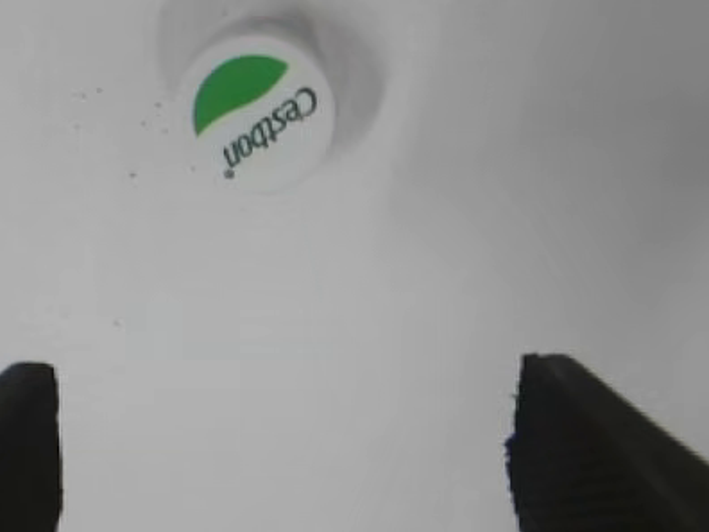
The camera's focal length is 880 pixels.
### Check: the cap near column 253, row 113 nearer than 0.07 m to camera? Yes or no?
no

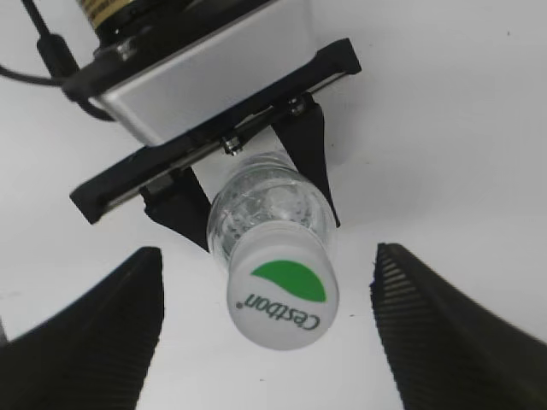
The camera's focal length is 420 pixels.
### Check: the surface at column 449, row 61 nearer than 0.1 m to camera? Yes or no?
no

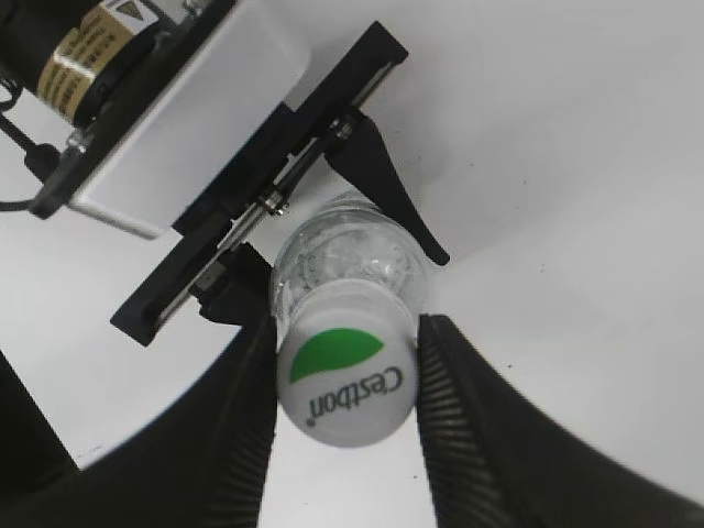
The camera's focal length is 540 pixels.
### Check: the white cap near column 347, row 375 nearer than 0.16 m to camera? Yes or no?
yes

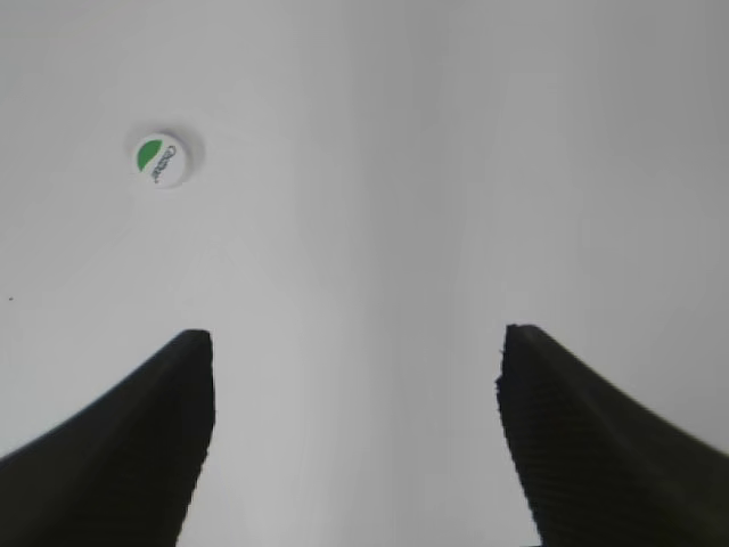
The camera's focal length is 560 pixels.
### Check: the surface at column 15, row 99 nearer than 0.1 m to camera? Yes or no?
no

